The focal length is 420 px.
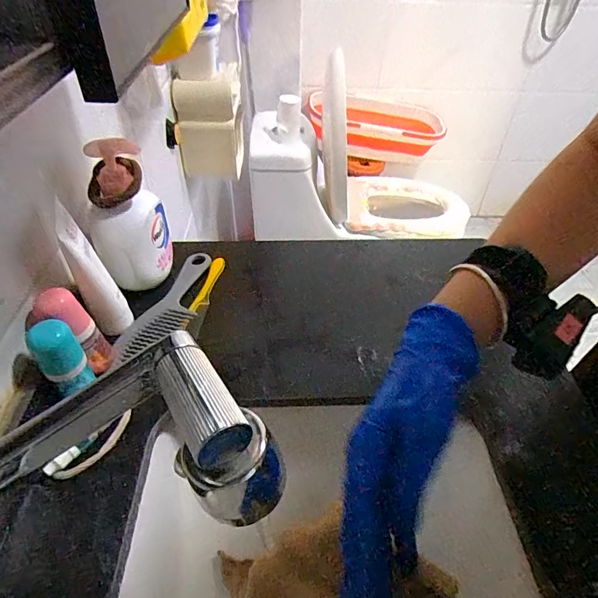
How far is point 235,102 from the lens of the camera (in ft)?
2.940

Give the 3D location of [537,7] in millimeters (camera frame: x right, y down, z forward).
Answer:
(850, -1040, 1507)

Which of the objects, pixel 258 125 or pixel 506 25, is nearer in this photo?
pixel 258 125

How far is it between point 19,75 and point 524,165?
2.137 metres

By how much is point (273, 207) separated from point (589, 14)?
1.376 m

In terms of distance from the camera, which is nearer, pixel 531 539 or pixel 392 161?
pixel 531 539

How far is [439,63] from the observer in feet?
5.728

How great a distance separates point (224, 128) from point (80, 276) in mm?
568

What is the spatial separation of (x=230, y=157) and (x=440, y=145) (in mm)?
1141

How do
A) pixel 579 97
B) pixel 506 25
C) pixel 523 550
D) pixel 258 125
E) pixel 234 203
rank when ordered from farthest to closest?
pixel 579 97, pixel 506 25, pixel 258 125, pixel 234 203, pixel 523 550

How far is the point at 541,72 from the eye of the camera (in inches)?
64.54

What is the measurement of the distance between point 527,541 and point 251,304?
0.370 meters

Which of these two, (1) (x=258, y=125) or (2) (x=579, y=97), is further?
(2) (x=579, y=97)

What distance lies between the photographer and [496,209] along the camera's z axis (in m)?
2.004

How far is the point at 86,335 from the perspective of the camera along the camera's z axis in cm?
39.1

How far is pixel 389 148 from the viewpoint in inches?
65.99

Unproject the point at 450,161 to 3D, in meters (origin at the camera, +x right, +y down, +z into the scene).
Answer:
(0.653, -0.593, 1.823)

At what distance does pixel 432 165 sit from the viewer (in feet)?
5.928

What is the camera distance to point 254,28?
1.281 meters

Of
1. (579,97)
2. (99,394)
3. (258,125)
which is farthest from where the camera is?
(579,97)

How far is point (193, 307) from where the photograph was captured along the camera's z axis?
0.493 metres

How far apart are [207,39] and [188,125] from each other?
0.513ft

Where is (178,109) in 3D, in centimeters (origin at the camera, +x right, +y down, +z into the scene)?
(-23.7, -37.3, 83.2)
